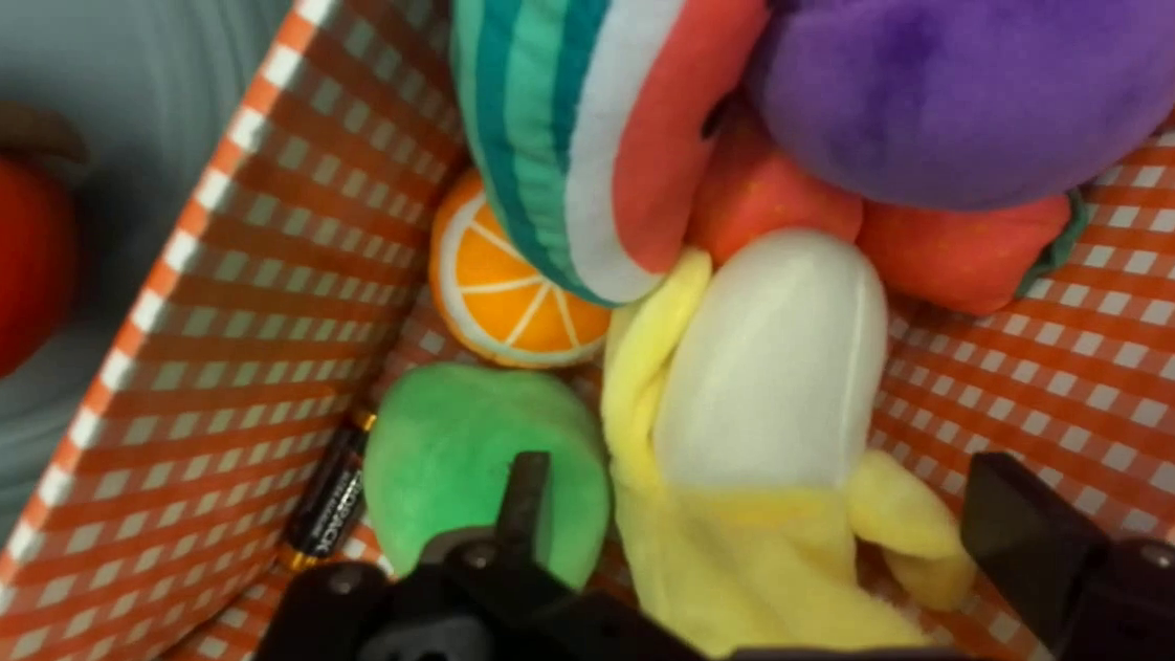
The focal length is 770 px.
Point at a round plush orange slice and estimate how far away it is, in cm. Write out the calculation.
Pixel: (508, 299)
Opposite edges: (434, 223), (569, 366)
Apparent span = sqrt((569 - 434)**2 + (366 - 223)**2) = 197 px
Actual span ~ 4.8 cm
Depth = focal length * actual span / apparent span = 770 * 4.8 / 197 = 18.8 cm
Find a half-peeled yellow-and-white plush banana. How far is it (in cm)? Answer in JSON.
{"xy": [766, 439], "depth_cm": 15.4}
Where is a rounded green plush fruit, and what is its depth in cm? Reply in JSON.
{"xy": [484, 450], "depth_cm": 17.0}
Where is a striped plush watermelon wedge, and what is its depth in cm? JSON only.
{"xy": [586, 135], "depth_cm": 11.6}
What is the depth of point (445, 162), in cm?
17.9
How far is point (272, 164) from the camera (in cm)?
12.4
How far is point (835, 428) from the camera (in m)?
0.156
